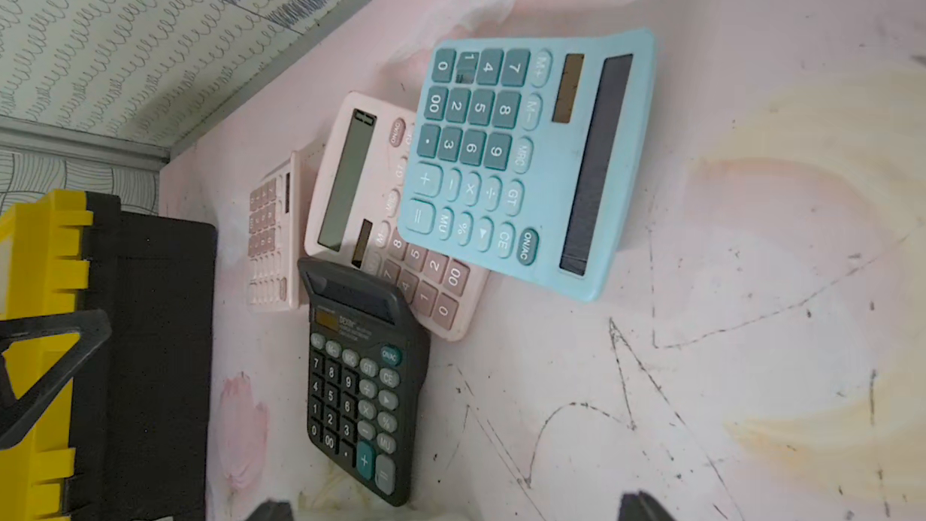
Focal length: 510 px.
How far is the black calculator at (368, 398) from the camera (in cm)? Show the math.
True size ~ 14.5 cm
Edges: (362, 272), (374, 492)
Apparent size = sqrt((374 - 362)**2 + (492 - 272)**2) = 220 px
Distance from the camera = focal length * true size / apparent size = 510 * 14.5 / 220 = 33.6 cm
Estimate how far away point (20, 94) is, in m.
0.59
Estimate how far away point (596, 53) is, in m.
0.25
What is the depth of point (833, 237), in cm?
19.9
